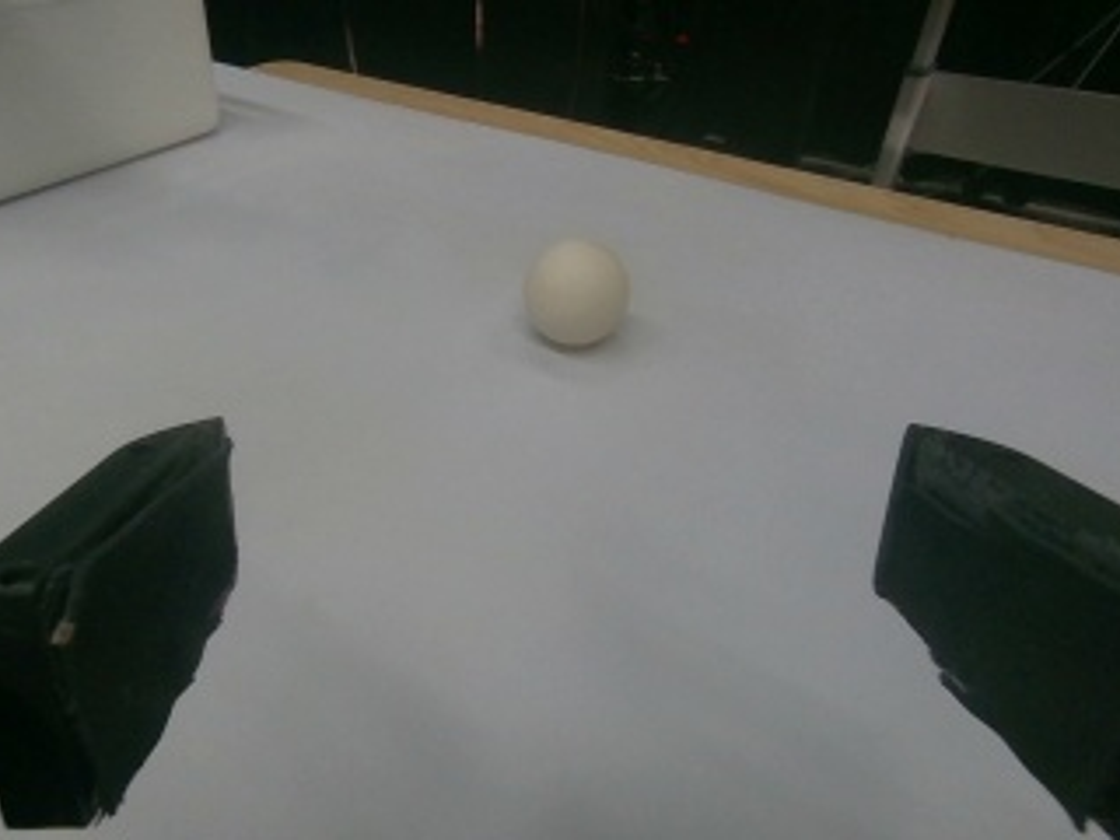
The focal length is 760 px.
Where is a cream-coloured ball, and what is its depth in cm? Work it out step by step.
Position in the image: (579, 278)
Edges: (577, 239), (577, 344)
Span in the image = 344 - 239 = 105 px
True span ≈ 3.8 cm
Distance from the camera = focal length × true span / span in the image = 760 × 3.8 / 105 = 27.5 cm
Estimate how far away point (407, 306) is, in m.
0.322
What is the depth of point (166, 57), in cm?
44.2
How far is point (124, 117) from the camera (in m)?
0.437
